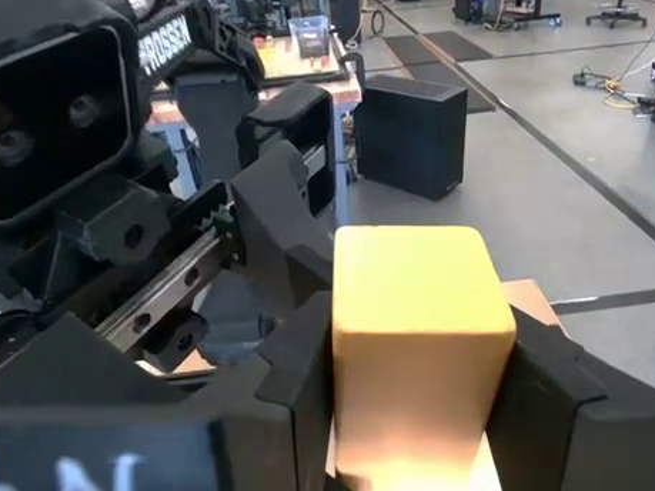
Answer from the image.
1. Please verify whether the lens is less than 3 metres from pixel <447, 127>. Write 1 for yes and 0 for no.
1
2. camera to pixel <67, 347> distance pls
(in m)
Close to 0.102 metres.
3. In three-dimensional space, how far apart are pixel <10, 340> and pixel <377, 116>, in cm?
Best guess: 263.4 centimetres.
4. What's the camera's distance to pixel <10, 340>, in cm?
It's 11.4 centimetres away.
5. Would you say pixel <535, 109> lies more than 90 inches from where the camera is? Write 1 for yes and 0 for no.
1
